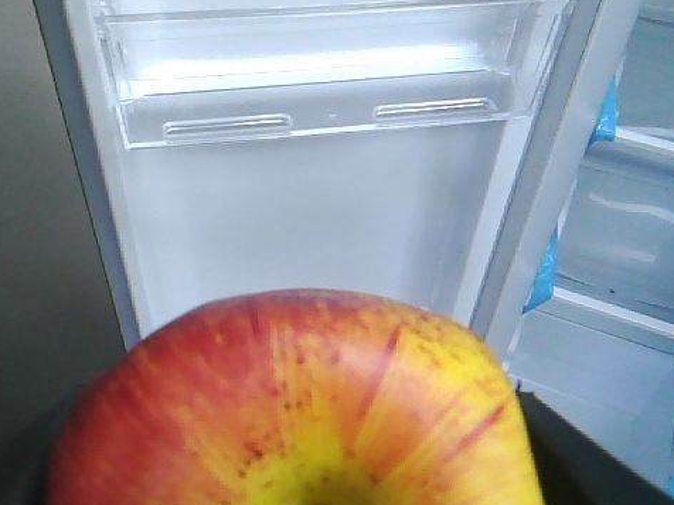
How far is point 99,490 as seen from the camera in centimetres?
8.4

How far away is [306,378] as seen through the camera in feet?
0.29

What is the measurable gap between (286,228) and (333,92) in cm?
16.7

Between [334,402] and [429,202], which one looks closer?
[334,402]

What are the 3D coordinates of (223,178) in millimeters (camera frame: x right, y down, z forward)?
(-92, -59, 559)

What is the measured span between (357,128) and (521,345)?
1.06 meters

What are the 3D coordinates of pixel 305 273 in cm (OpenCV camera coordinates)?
(-3.0, 2.0, 65.9)

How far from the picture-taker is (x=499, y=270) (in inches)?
27.46

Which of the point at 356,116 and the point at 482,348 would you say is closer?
the point at 482,348

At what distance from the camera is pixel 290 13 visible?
39.8 cm

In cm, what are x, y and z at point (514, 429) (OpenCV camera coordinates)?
(2.4, 2.4, 9.4)

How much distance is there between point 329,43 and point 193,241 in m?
0.21

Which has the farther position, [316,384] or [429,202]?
[429,202]

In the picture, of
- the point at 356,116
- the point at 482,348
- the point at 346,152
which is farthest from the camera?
the point at 346,152

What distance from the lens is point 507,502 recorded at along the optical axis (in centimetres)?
8.8

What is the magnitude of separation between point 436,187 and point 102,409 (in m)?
0.55

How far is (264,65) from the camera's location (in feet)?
1.61

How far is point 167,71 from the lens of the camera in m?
0.47

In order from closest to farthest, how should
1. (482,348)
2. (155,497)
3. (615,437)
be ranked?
(155,497), (482,348), (615,437)

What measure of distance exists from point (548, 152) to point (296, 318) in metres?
0.59

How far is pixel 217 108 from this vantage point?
461 millimetres

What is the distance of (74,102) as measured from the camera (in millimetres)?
479

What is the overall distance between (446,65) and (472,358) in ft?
1.46
